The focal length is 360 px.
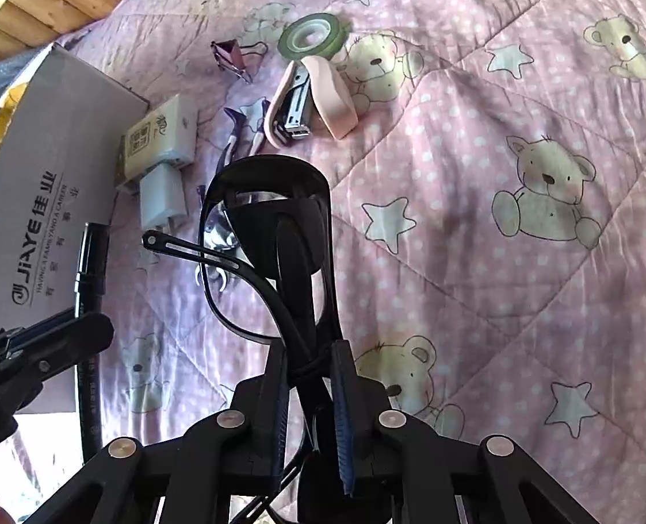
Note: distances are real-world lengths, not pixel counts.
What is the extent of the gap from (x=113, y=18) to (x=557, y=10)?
640 mm

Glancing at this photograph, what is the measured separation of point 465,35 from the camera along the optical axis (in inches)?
6.73

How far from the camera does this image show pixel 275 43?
0.763 ft

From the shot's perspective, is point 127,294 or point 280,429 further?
point 127,294

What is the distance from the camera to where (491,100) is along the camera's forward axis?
0.158m

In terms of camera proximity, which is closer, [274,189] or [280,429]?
[280,429]

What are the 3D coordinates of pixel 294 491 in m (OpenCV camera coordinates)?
(-0.013, 0.122, 0.160)

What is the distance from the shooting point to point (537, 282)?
0.447 feet

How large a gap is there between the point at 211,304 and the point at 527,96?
0.214 metres

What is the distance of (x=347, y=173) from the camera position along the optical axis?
18.6 cm

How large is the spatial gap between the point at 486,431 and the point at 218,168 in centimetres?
21.3

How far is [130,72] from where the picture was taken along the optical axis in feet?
1.077

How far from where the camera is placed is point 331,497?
104 millimetres

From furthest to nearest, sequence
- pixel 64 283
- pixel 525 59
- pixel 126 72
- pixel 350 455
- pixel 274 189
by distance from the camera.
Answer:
pixel 126 72 > pixel 64 283 > pixel 525 59 > pixel 274 189 > pixel 350 455

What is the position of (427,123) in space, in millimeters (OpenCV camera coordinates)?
(55, -72, 170)

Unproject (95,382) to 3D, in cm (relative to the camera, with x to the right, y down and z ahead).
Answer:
(-11.7, 6.3, 14.9)

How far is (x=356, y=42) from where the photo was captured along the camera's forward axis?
0.200 meters

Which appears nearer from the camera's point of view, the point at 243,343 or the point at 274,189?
the point at 274,189

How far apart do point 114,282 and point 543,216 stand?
0.296 meters

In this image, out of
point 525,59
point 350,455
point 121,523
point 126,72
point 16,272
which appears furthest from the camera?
point 126,72

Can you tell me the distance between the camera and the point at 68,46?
48.3cm

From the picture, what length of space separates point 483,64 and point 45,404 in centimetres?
40.6

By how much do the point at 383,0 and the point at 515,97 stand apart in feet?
0.406
